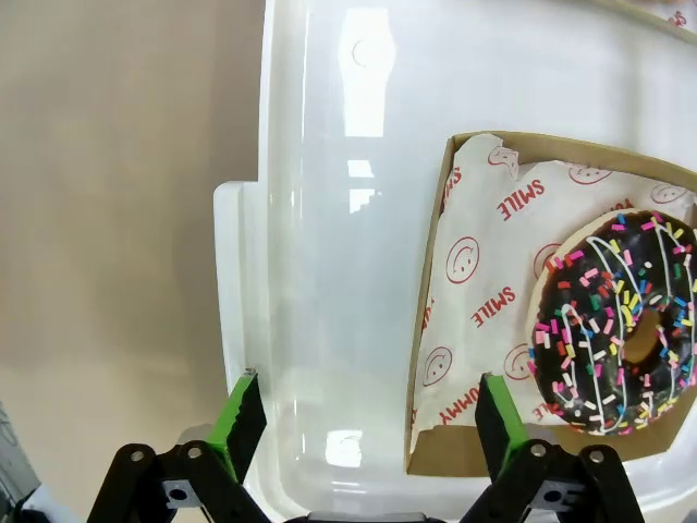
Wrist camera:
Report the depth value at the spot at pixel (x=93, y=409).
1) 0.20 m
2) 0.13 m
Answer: 1
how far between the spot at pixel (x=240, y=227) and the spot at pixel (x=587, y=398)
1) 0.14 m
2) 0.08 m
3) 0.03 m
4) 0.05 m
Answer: 1
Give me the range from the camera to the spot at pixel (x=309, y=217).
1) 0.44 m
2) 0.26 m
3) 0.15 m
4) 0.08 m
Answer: 3
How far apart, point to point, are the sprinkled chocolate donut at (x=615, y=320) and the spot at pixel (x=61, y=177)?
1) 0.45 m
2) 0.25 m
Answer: 2
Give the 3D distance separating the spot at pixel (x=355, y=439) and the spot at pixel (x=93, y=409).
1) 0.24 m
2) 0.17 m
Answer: 2
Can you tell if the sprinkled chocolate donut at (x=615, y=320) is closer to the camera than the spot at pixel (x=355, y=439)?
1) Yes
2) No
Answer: 1
